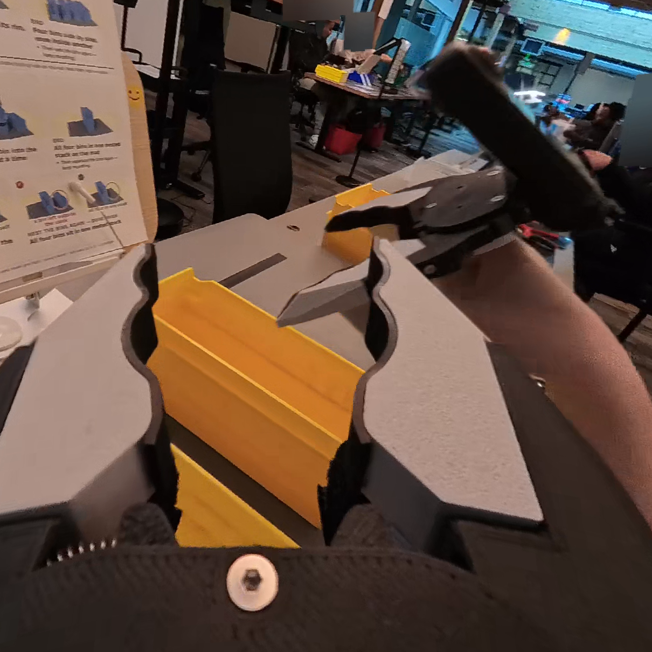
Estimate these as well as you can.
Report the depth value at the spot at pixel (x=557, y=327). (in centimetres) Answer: 28
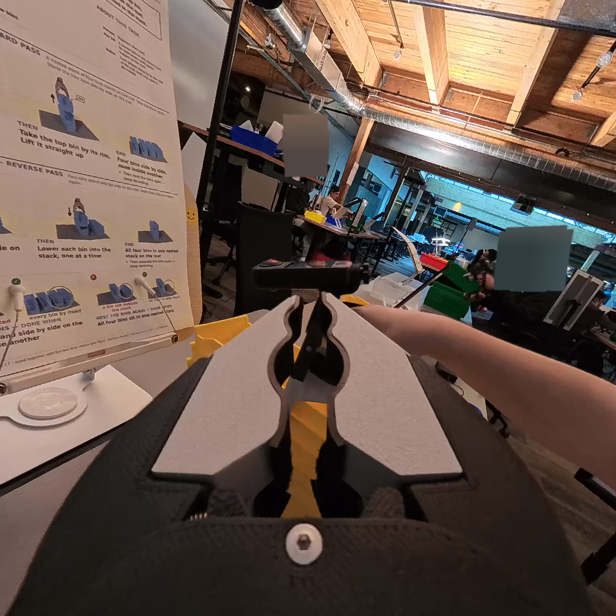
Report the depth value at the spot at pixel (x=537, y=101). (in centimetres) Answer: 494
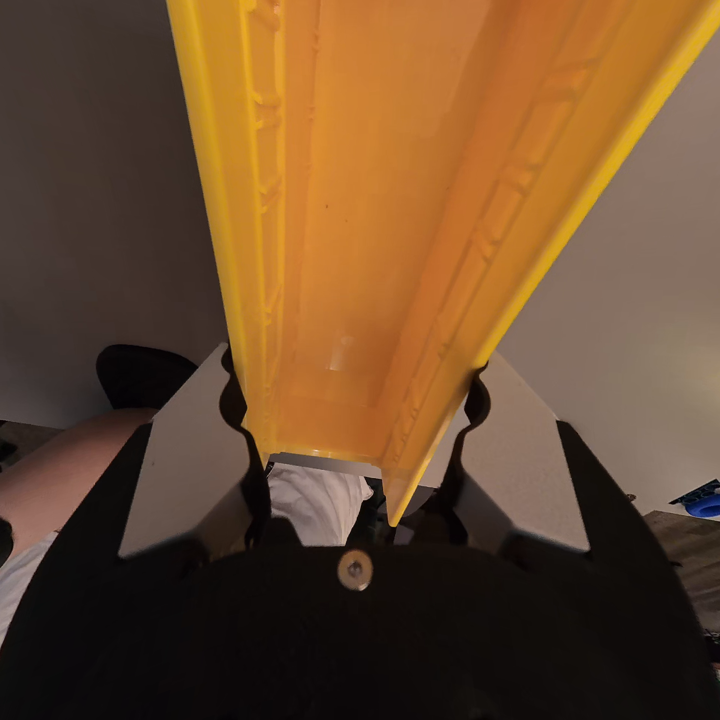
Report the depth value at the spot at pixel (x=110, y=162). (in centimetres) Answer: 23
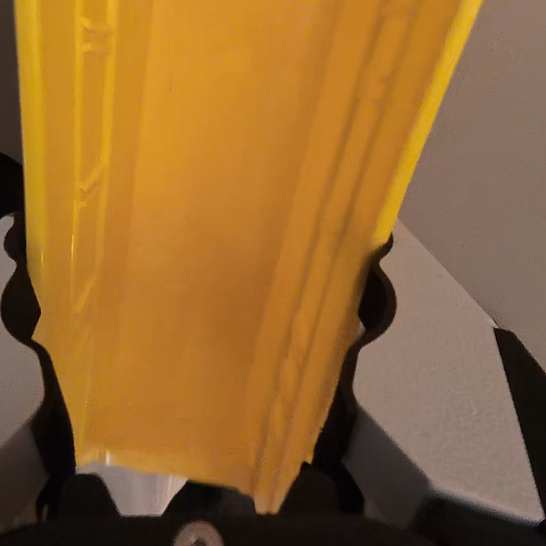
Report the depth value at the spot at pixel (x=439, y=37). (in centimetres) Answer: 10
